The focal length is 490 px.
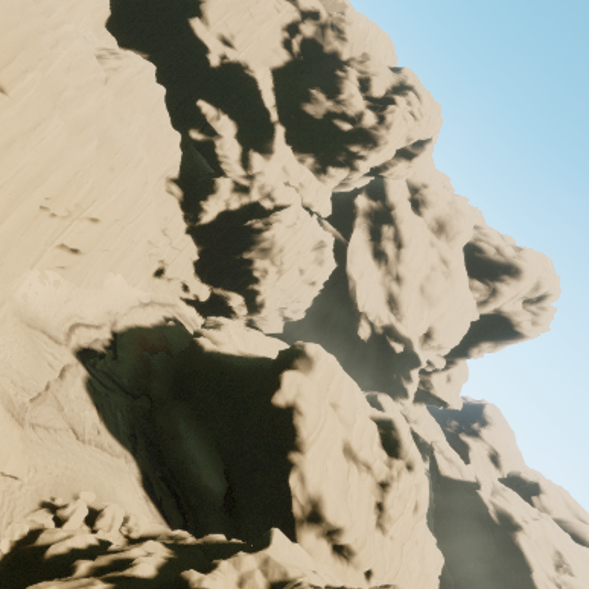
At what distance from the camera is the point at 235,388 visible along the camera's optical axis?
3345 cm

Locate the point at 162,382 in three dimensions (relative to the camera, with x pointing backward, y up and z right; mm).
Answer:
(-34133, -6054, -9355)

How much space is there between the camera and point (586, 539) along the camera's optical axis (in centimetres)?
7842

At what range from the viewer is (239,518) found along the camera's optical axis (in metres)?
29.9

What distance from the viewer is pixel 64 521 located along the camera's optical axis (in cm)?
1915

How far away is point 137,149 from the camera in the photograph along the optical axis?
115 ft

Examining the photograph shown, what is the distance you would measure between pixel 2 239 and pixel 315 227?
1440 inches

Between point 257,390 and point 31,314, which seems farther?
point 257,390

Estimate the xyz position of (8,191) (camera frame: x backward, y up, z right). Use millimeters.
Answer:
(-22625, 5125, -14098)

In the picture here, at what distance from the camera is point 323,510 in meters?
27.6

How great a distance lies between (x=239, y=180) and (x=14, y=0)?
3044cm

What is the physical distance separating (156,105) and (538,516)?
63.6 metres

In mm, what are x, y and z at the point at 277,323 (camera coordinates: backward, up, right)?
(-63700, -3497, -2347)

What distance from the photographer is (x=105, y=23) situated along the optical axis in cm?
4740

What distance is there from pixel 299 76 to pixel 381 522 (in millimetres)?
47234

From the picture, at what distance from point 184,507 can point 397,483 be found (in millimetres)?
13046

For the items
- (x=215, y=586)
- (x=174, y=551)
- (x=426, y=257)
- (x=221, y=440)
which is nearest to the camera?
(x=215, y=586)

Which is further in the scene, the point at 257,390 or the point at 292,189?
the point at 292,189

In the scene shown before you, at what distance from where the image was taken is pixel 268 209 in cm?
5225

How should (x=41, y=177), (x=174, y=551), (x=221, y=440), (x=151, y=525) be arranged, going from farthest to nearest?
(x=221, y=440)
(x=41, y=177)
(x=151, y=525)
(x=174, y=551)

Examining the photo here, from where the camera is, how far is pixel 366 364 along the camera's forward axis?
69.1 m

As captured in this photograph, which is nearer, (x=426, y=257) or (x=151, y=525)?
(x=151, y=525)

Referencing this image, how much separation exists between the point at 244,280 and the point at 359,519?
32032 millimetres
